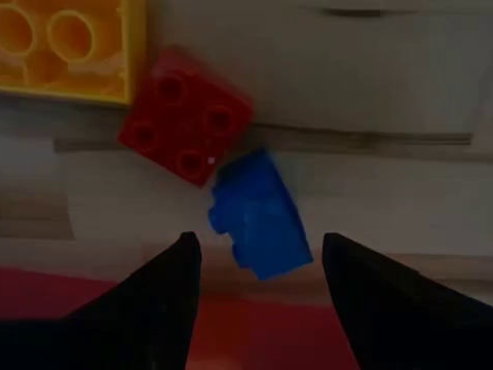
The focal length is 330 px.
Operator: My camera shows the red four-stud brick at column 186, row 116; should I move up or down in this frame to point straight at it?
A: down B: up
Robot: B
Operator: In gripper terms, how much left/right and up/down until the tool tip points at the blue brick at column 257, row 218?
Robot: left: 0.1 inches, up: 0.5 inches
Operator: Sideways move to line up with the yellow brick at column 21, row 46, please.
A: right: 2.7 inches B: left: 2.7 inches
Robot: B
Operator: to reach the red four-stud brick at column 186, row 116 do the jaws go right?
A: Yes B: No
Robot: B
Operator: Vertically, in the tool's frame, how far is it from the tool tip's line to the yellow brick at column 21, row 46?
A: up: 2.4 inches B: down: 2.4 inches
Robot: A
